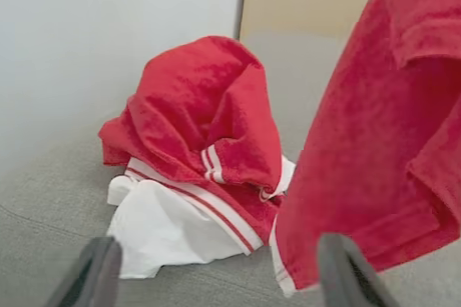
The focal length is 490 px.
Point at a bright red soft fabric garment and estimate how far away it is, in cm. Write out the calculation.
Location: (191, 136)
Endpoints: (179, 191), (260, 64)
Apparent size = √((260 - 179)² + (191 - 64)²) = 151 px
True size ≈ 14.1 cm
Depth = focal length × true size / apparent size = 490 × 14.1 / 151 = 45.8 cm
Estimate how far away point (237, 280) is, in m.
0.40
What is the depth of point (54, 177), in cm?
48.4
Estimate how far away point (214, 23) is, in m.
1.40
